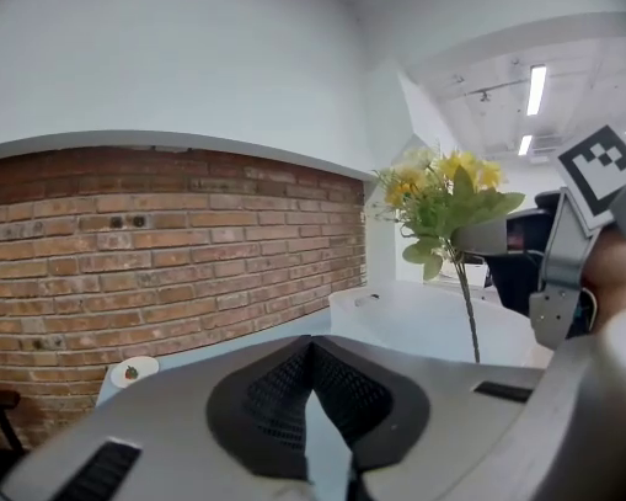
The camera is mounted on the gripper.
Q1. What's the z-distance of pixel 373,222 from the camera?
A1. about 102 cm

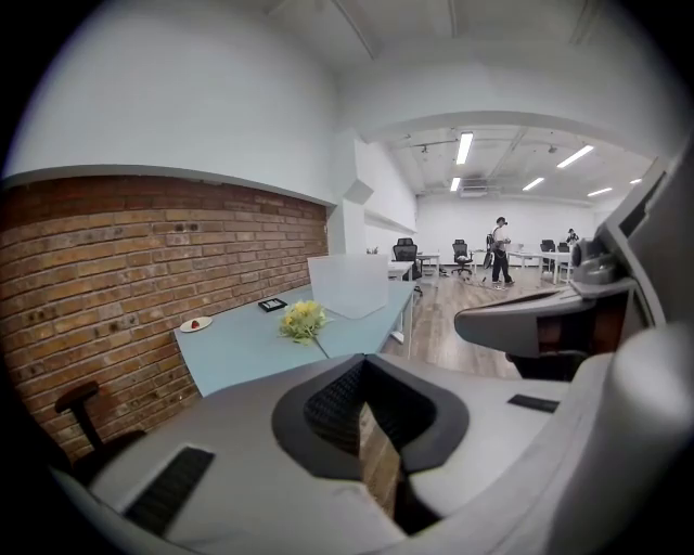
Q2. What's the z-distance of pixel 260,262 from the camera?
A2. about 89 cm

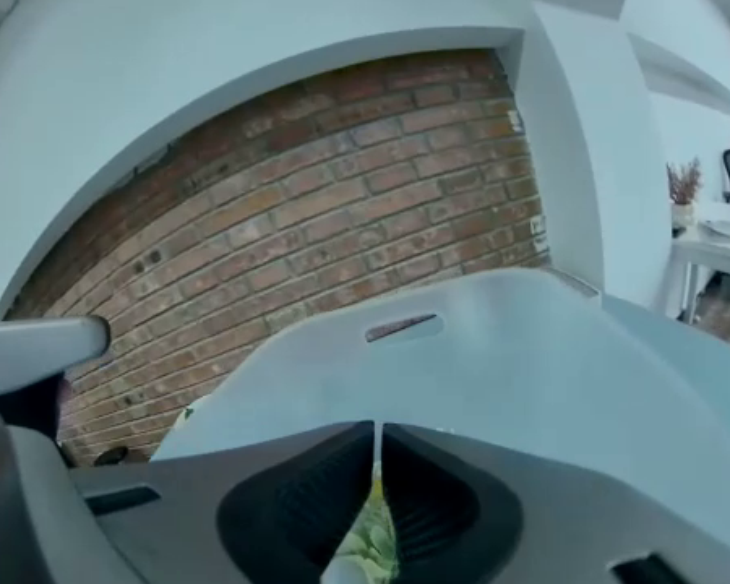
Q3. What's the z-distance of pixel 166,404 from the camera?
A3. about 65 cm

